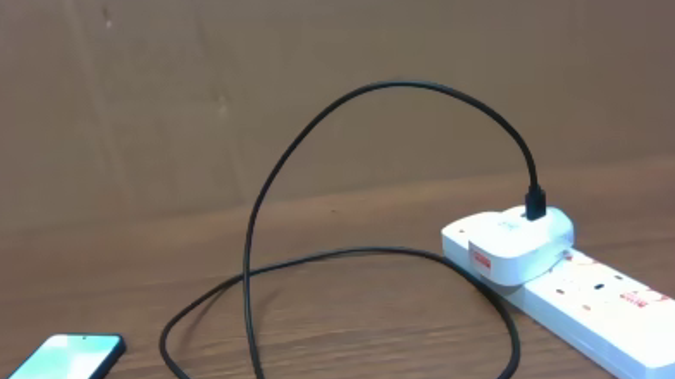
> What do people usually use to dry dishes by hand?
A dish towel
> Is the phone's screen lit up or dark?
The phone's screen is lit up.
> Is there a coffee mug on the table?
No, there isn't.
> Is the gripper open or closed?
The gripper can't be seen in this photo, so there's no telling.
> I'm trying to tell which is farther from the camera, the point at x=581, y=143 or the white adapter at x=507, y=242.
The point at x=581, y=143, by depth.
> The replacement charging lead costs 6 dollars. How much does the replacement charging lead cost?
The replacement charging lead costs 6 dollars.
